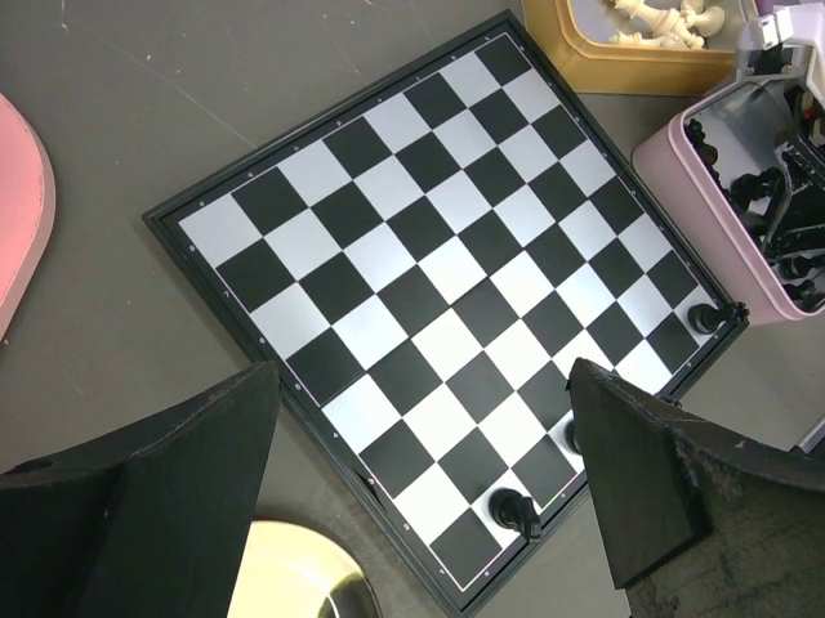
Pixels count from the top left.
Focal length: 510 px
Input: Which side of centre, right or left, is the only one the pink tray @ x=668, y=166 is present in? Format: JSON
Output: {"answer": "right"}
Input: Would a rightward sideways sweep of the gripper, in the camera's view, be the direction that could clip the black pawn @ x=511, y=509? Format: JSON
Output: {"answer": "yes"}
